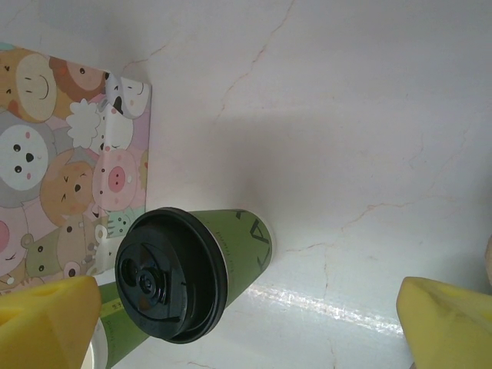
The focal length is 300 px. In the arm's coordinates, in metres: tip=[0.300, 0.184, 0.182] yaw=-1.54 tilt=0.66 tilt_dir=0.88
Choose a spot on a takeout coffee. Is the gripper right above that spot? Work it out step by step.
Takeout coffee: pixel (231, 246)
Where the gripper would land: (354, 218)
Offset right in the picture ≈ -0.064 m
Offset up in the picture ≈ -0.013 m
Picture right, in the arm's axes = (cos(yaw), sin(yaw)) = (cos(-1.54), sin(-1.54)) = (0.031, -1.000)
Picture up, in the arm's axes = (-sin(yaw), cos(yaw)) = (1.000, 0.031)
Move = offset right · picture right + offset up · picture up = -0.064 · (0.031, -1.000) + (-0.013) · (1.000, 0.031) = (-0.015, 0.064) m
Goal = tip + move = (0.300, 0.184) + (-0.015, 0.064) = (0.285, 0.248) m
Distance to move = √((-0.015)² + 0.064²) = 0.066 m
Lined up (within 0.02 m)? 0.066 ≥ 0.02, so no
